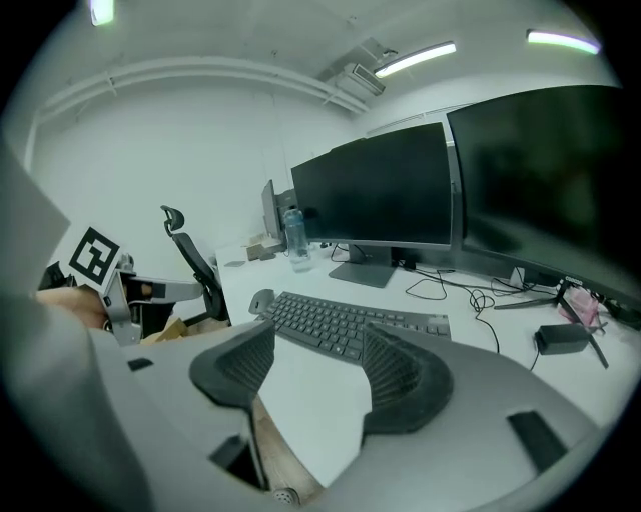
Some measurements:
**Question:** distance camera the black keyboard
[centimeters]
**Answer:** 29.0cm

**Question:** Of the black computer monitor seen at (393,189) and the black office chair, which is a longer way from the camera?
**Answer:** the black office chair

